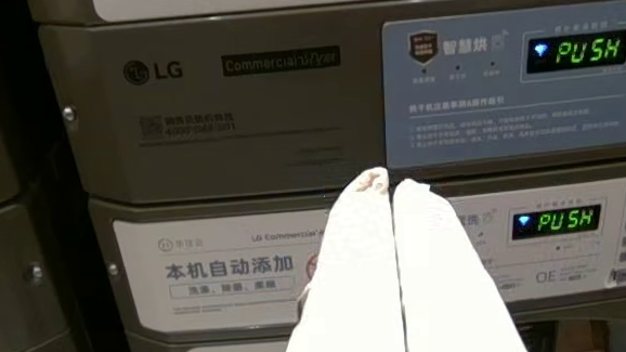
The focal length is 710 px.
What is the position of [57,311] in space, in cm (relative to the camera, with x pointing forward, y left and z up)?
(58.8, 21.3, -11.3)

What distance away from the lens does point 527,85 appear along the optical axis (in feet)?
1.58

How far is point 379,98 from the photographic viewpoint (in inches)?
18.89

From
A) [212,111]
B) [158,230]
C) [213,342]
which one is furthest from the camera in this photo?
[213,342]

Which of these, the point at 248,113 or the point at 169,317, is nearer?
the point at 248,113

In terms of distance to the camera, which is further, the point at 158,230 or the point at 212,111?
the point at 158,230

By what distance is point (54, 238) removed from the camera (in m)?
0.57

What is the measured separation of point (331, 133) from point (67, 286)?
0.27m

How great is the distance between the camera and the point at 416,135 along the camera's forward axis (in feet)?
1.62

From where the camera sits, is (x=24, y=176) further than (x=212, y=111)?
Yes

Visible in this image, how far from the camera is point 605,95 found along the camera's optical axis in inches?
19.34

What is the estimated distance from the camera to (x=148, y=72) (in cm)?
46.7

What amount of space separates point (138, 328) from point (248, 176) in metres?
0.18

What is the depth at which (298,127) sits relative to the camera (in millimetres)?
487

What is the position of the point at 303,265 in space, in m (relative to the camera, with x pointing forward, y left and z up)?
(0.543, 0.007, -0.069)

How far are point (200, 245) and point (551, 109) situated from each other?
0.882 feet

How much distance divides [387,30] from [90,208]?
25.7 cm

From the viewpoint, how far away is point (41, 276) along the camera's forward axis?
1.869 feet

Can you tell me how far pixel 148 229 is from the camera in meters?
0.52

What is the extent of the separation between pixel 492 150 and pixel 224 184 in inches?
7.47

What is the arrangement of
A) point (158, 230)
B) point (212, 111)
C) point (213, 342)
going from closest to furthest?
point (212, 111), point (158, 230), point (213, 342)

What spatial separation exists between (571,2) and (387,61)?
12.2cm

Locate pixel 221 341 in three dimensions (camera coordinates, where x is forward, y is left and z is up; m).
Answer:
(0.575, 0.075, -0.136)
